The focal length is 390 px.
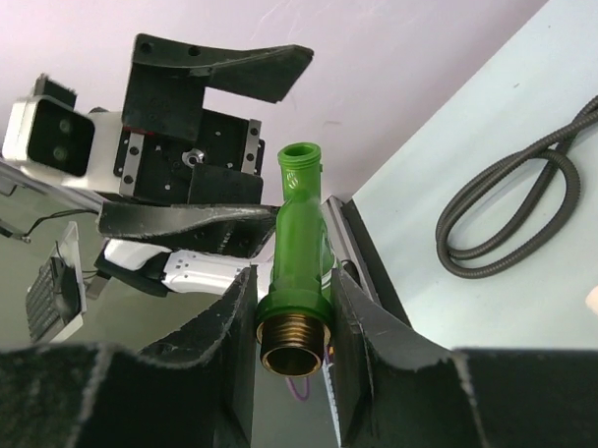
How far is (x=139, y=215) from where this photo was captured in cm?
24.4

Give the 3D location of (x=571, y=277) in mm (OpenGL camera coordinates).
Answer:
(285, -56, -395)

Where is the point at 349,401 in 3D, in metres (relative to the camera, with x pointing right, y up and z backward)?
(0.010, -0.036, -0.077)

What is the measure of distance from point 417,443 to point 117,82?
2.417 ft

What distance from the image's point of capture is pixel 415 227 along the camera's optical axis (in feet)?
2.00

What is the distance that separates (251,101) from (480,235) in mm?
451

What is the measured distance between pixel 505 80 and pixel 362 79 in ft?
0.77

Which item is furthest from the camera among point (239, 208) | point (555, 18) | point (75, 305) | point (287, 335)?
point (75, 305)

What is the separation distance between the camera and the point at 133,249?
53.9 cm

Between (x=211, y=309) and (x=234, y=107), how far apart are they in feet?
2.16

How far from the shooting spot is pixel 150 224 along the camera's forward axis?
243mm

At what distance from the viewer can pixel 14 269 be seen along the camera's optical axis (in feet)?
2.99

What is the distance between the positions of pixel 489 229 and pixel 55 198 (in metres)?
0.77

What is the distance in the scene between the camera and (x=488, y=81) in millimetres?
637

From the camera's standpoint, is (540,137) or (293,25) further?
(293,25)

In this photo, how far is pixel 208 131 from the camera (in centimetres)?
29.0

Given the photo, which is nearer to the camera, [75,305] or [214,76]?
[214,76]

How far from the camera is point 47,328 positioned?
785 mm

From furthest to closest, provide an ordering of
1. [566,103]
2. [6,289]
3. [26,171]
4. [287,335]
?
[6,289]
[566,103]
[26,171]
[287,335]

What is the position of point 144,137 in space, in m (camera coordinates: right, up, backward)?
(-0.108, 0.061, -0.269)

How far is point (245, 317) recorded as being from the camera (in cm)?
9.4

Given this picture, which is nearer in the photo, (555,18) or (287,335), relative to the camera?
(287,335)

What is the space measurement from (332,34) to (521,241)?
449 mm
